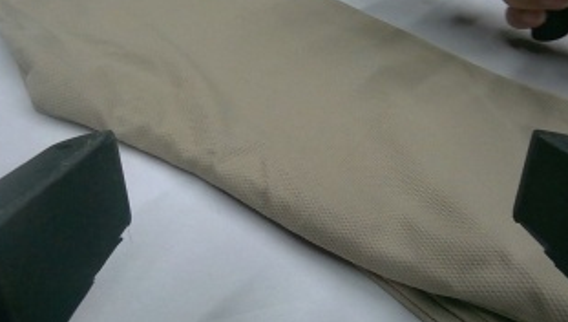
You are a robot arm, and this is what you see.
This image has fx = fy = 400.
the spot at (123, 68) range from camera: 0.195 m
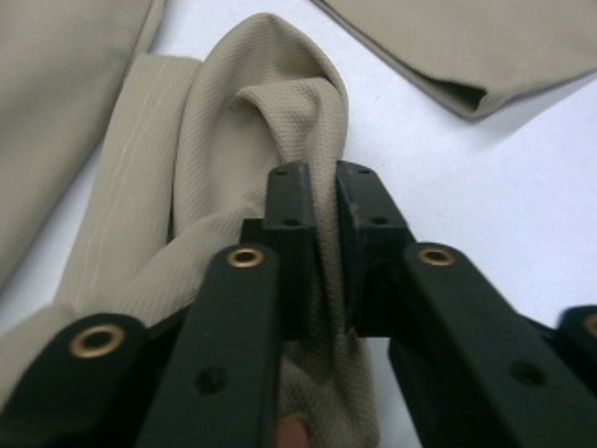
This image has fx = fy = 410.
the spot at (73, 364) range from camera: 0.055 m
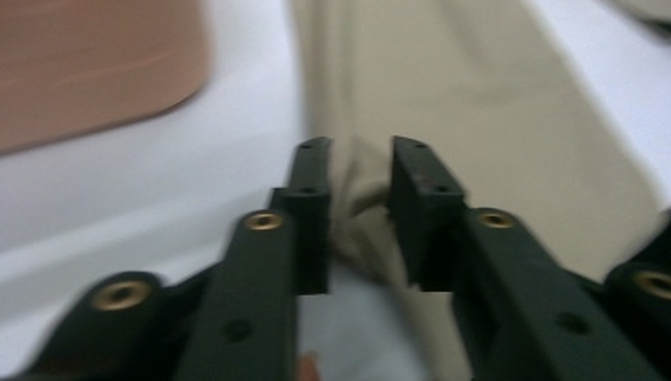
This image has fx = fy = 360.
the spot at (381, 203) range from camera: 0.108 m
